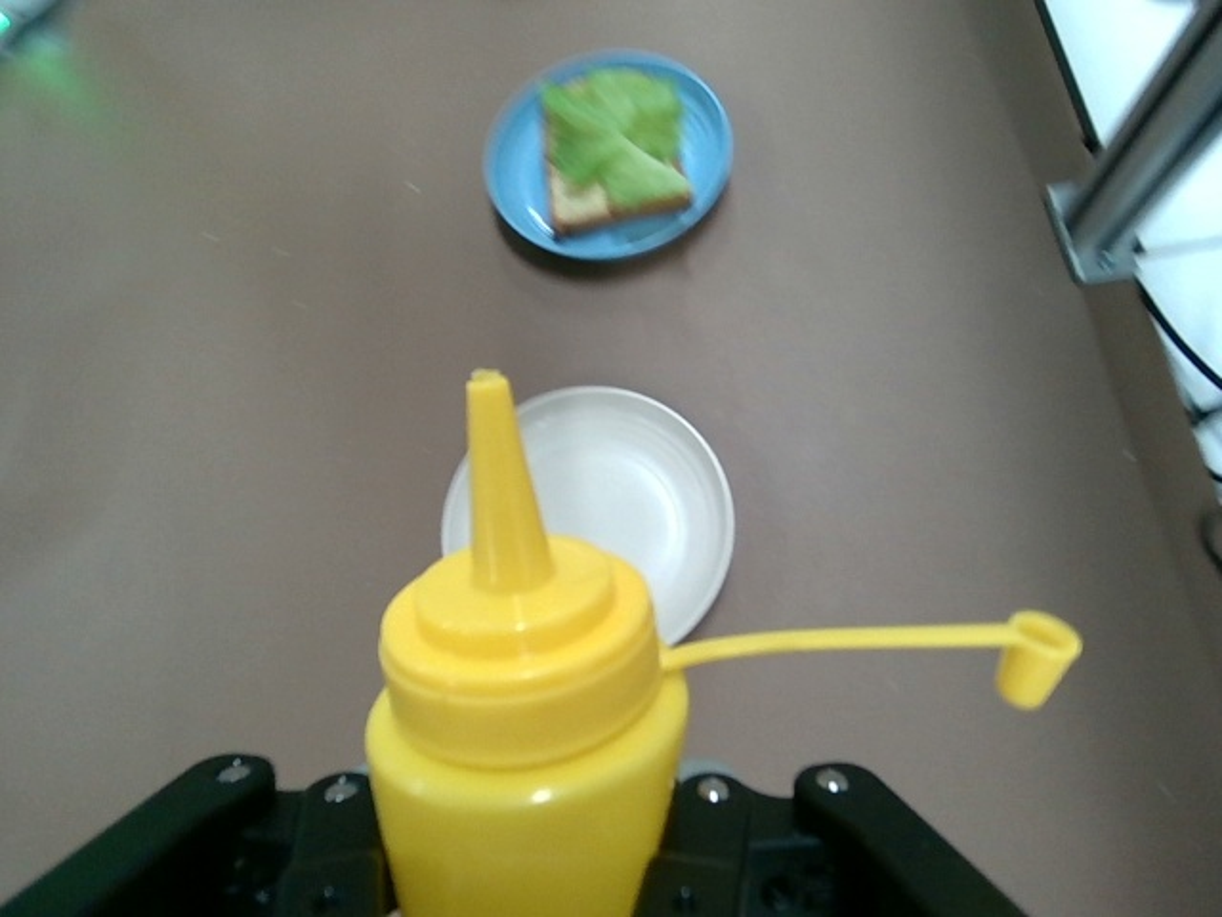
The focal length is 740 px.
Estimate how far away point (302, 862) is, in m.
0.095
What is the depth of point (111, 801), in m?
0.515
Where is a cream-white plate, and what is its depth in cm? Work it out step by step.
Pixel: (631, 482)
Edges: (535, 397), (725, 578)
Size in the image = sqrt((725 - 535)^2 + (578 - 397)^2) = 262 px
Physical size ≈ 18.5 cm
Depth = focal length * physical size / size in the image = 740 * 18.5 / 262 = 52.3 cm
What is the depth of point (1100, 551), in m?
0.466
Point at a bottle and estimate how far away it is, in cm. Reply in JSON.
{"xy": [527, 721], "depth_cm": 9.0}
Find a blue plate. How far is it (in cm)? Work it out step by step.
Pixel: (516, 172)
Edges: (488, 190), (729, 121)
Size in the image = sqrt((729 - 488)^2 + (190 - 121)^2) = 251 px
Physical size ≈ 20.0 cm
Depth = focal length * physical size / size in the image = 740 * 20.0 / 251 = 59.0 cm
